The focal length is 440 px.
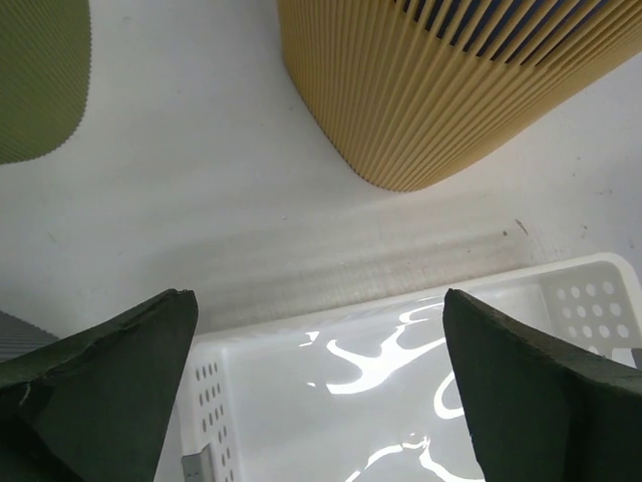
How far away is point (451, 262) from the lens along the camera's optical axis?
35.9 centimetres

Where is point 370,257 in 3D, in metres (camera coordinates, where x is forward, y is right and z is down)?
(0.356, 0.040, 0.016)

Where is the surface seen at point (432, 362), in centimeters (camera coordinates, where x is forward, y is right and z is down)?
(34.0, 8.8, 9.7)

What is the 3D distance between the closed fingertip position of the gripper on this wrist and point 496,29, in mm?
130

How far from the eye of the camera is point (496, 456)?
103 mm

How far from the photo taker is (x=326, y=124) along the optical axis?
1.158ft

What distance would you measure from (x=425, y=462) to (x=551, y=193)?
0.809 ft

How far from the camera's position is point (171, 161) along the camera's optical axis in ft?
1.190

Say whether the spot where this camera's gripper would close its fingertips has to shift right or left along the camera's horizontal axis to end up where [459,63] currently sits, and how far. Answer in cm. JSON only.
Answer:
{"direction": "right", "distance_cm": 6.1}

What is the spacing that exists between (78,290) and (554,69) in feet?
1.125

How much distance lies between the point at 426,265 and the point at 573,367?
0.916 ft

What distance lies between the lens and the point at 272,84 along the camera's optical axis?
38.3cm

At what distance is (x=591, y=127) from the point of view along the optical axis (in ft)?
1.286

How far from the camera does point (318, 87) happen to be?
12.58 inches

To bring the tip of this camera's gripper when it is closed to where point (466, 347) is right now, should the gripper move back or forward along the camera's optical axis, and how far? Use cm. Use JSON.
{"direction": "back", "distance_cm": 2.4}

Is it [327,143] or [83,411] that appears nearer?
[83,411]

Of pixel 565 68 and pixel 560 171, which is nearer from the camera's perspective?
pixel 565 68

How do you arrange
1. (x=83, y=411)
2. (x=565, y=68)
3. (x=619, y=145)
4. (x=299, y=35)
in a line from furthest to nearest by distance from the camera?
(x=619, y=145), (x=299, y=35), (x=565, y=68), (x=83, y=411)

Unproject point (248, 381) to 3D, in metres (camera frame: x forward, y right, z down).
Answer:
(0.328, -0.056, 0.108)

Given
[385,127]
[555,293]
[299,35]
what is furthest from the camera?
[555,293]

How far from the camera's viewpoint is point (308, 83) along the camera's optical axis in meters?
0.336

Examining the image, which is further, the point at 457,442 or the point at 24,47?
the point at 457,442

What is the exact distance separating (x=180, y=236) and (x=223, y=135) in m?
0.093

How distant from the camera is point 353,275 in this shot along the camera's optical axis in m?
0.352

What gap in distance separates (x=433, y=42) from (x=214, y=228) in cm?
22.7

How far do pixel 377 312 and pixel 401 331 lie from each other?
0.024 meters

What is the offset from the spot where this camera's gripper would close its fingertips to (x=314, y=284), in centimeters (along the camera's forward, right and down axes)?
(20.0, -0.4, 1.1)
